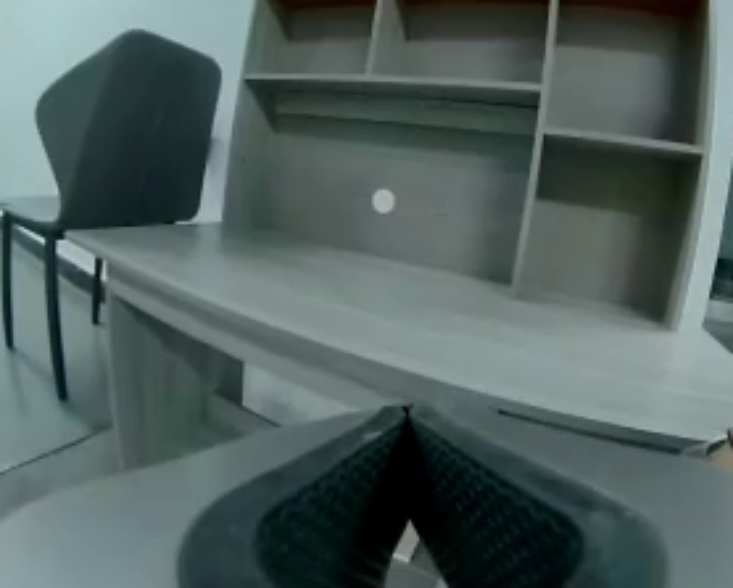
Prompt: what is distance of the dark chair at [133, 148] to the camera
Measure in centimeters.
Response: Approx. 70.9 cm

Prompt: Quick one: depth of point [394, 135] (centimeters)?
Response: Approx. 74.9 cm

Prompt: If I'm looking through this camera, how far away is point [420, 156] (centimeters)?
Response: Approx. 73.7 cm

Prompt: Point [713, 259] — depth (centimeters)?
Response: Approx. 55.6 cm

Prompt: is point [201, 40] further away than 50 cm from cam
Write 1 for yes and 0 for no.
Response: 1

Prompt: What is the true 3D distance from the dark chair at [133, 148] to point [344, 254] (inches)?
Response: Approx. 18.9 in

